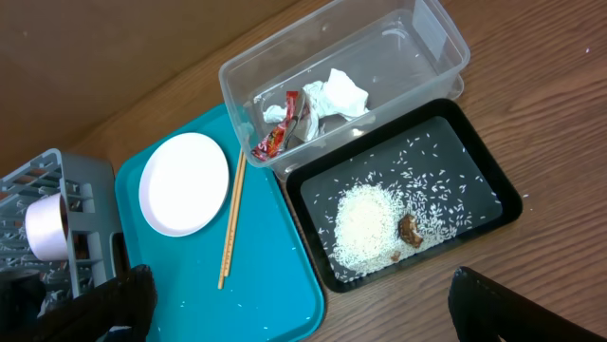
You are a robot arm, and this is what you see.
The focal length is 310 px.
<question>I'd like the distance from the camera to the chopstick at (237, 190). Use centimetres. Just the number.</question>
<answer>52.7</answer>
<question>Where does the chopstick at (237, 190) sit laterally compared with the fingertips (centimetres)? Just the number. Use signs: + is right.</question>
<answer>-11.1</answer>
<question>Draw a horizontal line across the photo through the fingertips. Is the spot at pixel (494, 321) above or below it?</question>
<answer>below</answer>
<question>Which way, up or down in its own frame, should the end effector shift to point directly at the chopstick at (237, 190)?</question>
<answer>down</answer>
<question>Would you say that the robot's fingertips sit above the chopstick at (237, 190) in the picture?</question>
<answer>no</answer>
